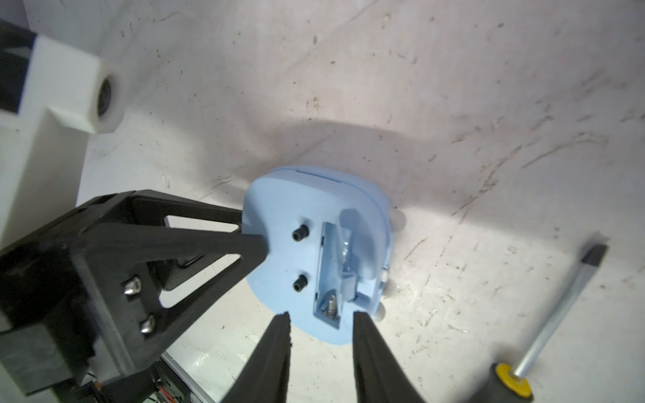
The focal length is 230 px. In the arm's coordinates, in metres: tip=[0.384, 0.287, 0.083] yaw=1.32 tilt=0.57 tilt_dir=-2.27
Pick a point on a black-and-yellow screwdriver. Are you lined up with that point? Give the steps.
Black-and-yellow screwdriver: at (507, 388)
Where the gripper would land: (343, 294)
Offset right in the picture ≈ 0.078 m
Offset up in the picture ≈ -0.041 m
Picture right, in the arm's axes = (cos(yaw), sin(yaw)) = (cos(1.32), sin(1.32)) = (0.248, 0.969)
Picture up, in the arm's axes = (-sin(yaw), cos(yaw)) = (-0.969, 0.248)
Move = offset right * picture right + offset up * picture up = 0.078 * (0.248, 0.969) + (-0.041) * (-0.969, 0.248) = (0.059, 0.065) m
Goal = tip + move = (0.384, 0.287) + (0.059, 0.065) = (0.443, 0.352) m
Length of the move = sqrt(0.059^2 + 0.065^2) = 0.088 m
Lined up (within 0.02 m)? 0.088 >= 0.02, so no
